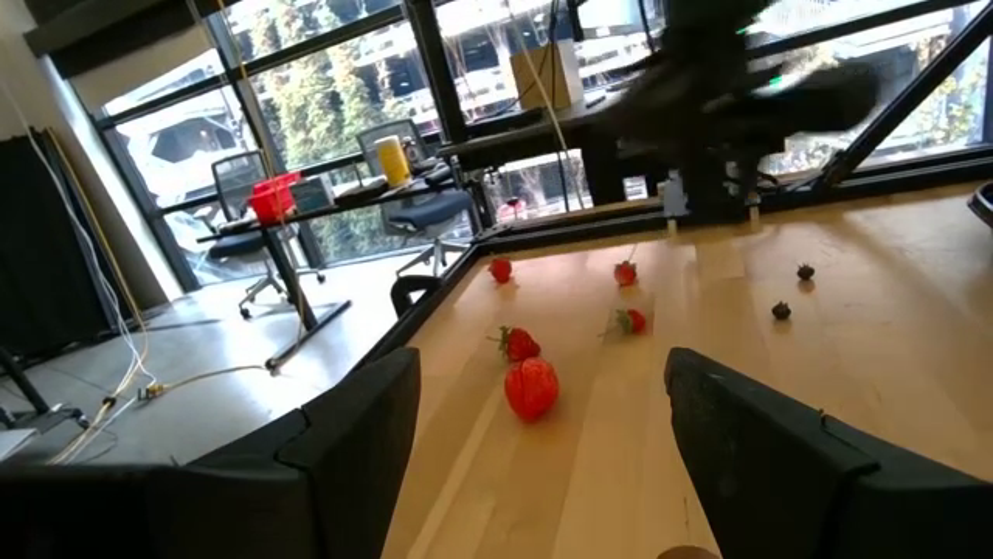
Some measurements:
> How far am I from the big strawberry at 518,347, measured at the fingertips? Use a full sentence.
Measured at the fingertips, my distance to the big strawberry at 518,347 is 38.9 cm.
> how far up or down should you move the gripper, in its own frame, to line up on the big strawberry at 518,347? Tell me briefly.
Shift 17.1 cm down.
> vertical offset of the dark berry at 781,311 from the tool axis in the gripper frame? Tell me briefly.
Go 12.1 cm down.
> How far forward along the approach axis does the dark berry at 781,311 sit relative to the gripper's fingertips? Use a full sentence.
The forward offset of the dark berry at 781,311 from the gripper's fingertips along the approach axis is 32.0 cm.
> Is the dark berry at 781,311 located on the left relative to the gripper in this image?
No
